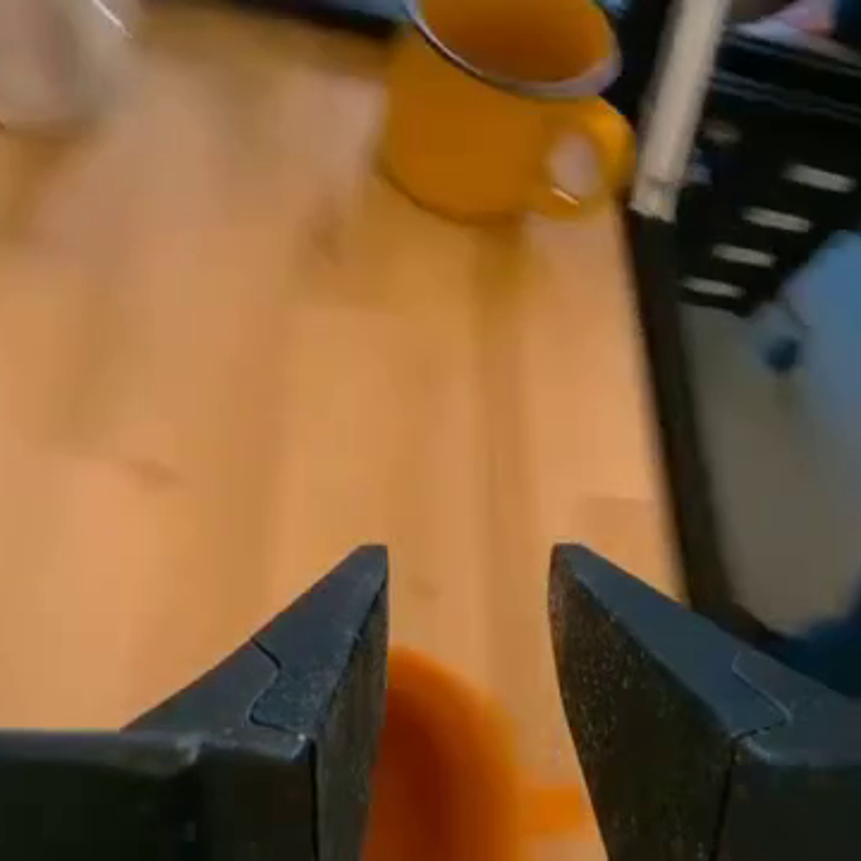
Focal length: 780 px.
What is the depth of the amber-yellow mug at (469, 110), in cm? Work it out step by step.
Physical size: about 11.9 cm
Edges: (386, 110), (615, 110)
Size in pixels = 615 - 386 = 229 px
Distance = focal length * physical size / size in pixels = 780 * 11.9 / 229 = 40.5 cm
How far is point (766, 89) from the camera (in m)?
0.533
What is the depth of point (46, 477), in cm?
31.9
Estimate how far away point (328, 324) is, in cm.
38.7
